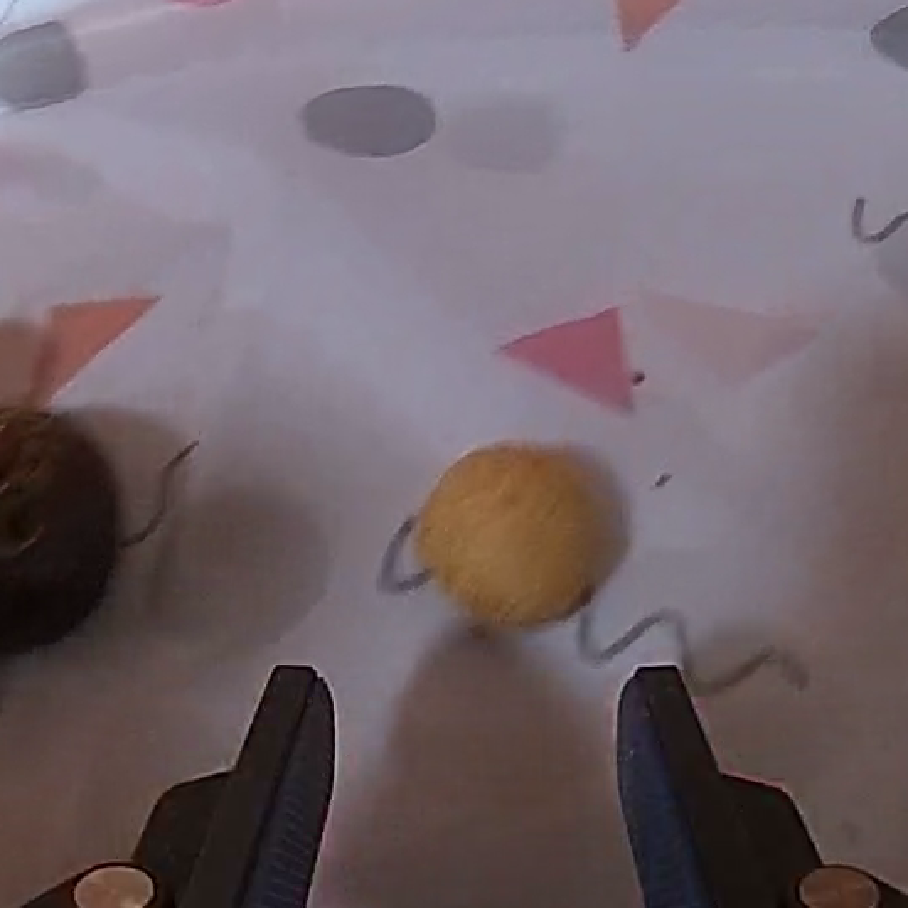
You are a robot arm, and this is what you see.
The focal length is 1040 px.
Going straight from the counter at (834, 288) to the small tan ball-shaped fruit at (509, 533) covers 4 inches.
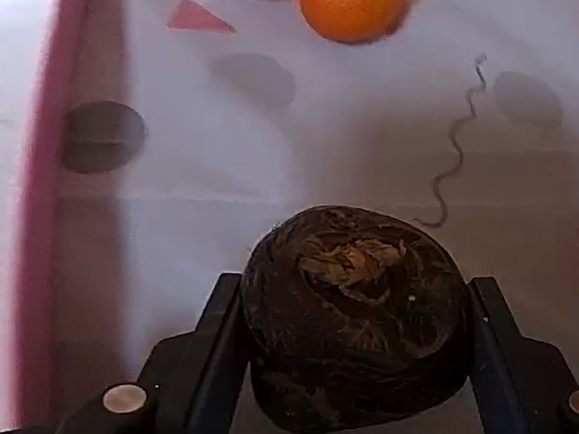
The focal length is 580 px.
Going straight from the pink tray at (51, 141) to the dark brown rough-skinned fruit at (356, 328) covers 4 inches.
